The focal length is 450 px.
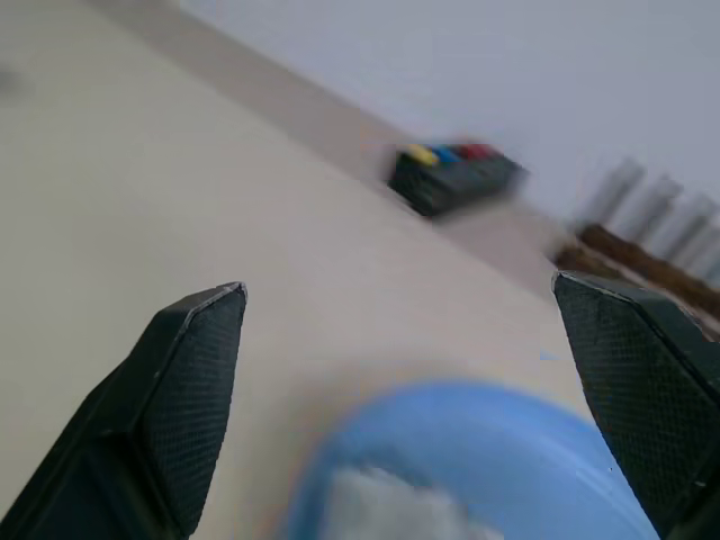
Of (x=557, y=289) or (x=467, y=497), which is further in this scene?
(x=467, y=497)

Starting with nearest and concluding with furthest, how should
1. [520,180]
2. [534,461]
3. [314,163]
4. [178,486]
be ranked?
[178,486] < [534,461] < [314,163] < [520,180]

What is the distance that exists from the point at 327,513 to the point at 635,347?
12.6 centimetres

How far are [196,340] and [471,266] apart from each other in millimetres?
326

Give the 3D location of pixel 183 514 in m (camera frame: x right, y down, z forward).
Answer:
(-0.026, 0.037, 0.066)

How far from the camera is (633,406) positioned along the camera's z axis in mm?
73

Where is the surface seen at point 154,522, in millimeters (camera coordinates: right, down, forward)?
(-29, 36, 63)

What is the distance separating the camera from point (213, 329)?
0.081 meters

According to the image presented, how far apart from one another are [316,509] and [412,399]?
7.5 centimetres

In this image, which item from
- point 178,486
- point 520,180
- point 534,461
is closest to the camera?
point 178,486

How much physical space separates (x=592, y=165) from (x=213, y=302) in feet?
1.791

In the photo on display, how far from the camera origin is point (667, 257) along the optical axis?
494mm

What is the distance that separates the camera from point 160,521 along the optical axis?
6.3 cm

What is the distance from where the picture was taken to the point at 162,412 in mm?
61

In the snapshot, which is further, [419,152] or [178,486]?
[419,152]

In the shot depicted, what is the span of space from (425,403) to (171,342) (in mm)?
171

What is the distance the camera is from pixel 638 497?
72 mm

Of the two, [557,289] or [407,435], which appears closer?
[557,289]

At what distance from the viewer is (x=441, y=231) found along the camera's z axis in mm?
406

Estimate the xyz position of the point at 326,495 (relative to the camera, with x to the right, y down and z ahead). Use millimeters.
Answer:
(-11, 82, 162)

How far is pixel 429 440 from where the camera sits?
0.203 metres

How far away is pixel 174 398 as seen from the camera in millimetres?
65

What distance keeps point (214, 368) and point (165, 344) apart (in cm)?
1.6
